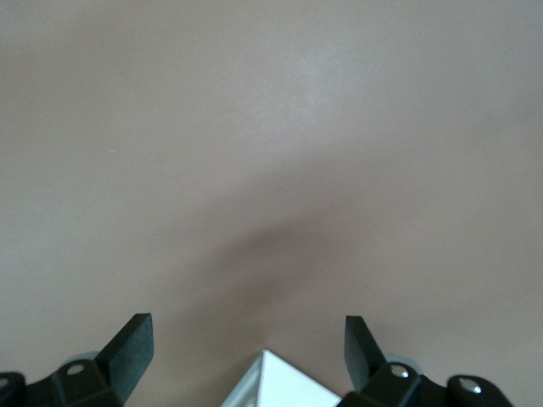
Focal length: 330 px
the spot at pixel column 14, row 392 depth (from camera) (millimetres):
97
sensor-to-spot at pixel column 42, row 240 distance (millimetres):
438
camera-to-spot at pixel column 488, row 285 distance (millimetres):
420
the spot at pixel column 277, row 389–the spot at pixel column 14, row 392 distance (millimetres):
352
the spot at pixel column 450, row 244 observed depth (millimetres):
412
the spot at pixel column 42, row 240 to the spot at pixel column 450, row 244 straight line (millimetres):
534
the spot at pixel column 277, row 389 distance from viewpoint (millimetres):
395
